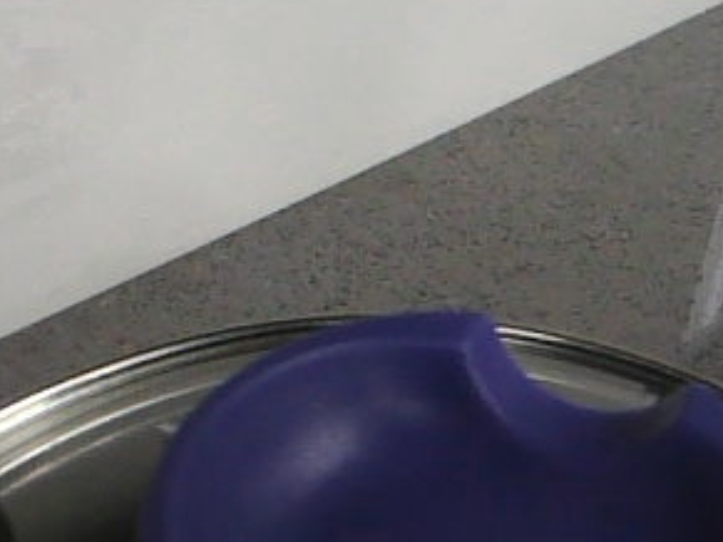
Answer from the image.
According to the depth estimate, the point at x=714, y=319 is 45 cm from the camera.
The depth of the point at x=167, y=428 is 19 cm.
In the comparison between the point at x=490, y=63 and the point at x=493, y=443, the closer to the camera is the point at x=493, y=443.
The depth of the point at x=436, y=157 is 52 cm.
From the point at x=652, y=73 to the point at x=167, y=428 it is 46 cm.
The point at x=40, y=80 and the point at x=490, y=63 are 23 cm apart.
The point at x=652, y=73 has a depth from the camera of 60 cm.
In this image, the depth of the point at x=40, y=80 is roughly 38 cm.
